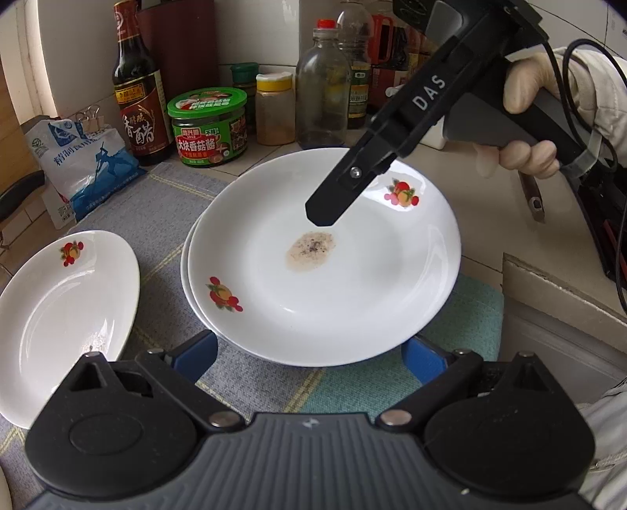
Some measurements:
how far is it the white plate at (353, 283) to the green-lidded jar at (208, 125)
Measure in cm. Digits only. 25.1
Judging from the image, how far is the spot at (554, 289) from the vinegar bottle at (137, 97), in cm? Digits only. 53.5
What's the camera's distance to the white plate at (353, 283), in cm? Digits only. 18.2
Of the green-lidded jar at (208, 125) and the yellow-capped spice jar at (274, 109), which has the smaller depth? green-lidded jar
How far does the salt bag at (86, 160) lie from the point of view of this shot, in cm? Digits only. 26.0
